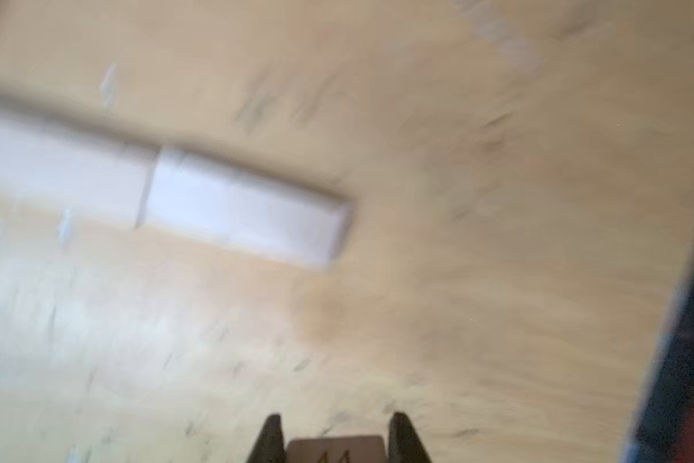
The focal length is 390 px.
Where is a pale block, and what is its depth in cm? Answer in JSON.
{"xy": [216, 202], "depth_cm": 17.7}
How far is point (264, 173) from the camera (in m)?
0.19
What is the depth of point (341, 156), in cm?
19.4
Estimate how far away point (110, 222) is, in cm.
18.2
